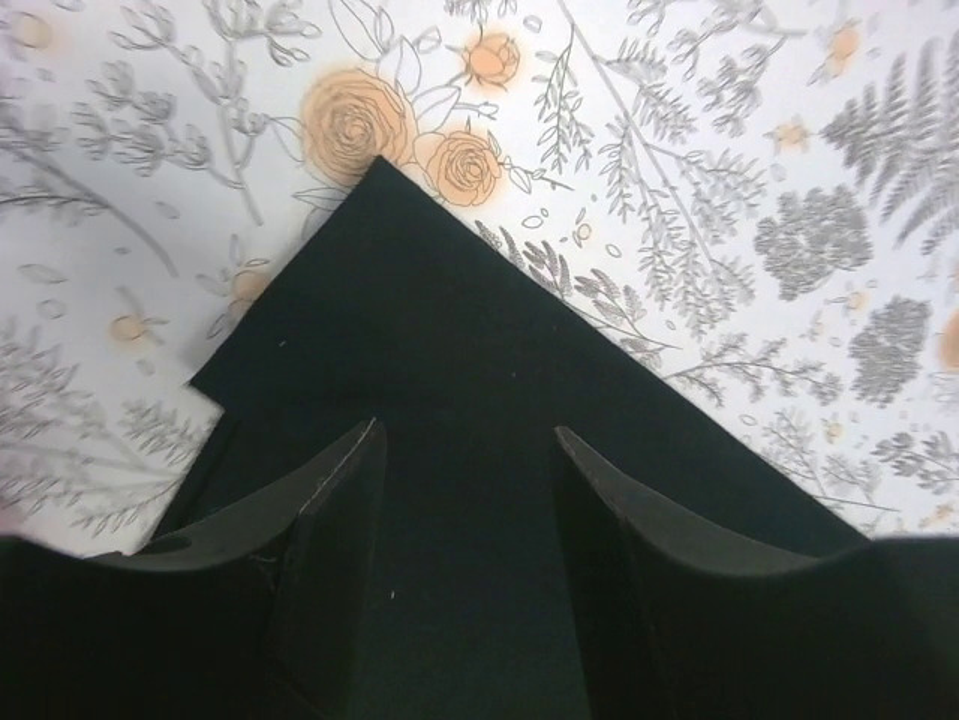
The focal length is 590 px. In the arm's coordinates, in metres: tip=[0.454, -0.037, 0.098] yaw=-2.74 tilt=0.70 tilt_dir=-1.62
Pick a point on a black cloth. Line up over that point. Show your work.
Black cloth: at (397, 318)
Going straight down, the gripper lands at: (388, 358)
Offset right in the picture ~ 0.004 m
Offset up in the picture ~ 0.016 m
Picture right, in the arm's axes = (cos(yaw), sin(yaw)) = (cos(-2.74), sin(-2.74)) = (-0.920, -0.391)
Picture up, in the arm's axes = (-sin(yaw), cos(yaw)) = (0.391, -0.920)
Move = offset right * picture right + offset up * picture up = 0.004 * (-0.920, -0.391) + 0.016 * (0.391, -0.920) = (0.003, -0.016) m
New position = tip + move = (0.454, -0.037) + (0.003, -0.016) = (0.457, -0.053) m
Distance to move = sqrt(0.003**2 + (-0.016)**2) = 0.016 m
Lined up to begin with (within 0.02 m)? 0.016 < 0.02, so yes
